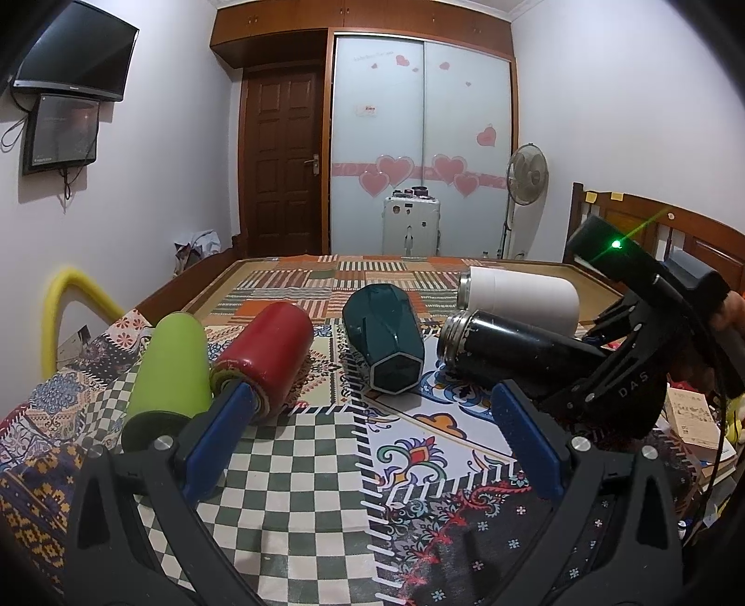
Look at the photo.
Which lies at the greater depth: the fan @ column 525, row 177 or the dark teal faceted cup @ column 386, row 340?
fan
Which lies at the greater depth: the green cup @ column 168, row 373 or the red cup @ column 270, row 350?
red cup
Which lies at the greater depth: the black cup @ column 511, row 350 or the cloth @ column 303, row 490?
black cup
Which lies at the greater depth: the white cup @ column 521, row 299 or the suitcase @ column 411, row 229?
suitcase
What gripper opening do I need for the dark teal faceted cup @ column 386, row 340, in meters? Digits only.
0.057
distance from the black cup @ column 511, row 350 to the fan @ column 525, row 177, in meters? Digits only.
1.792
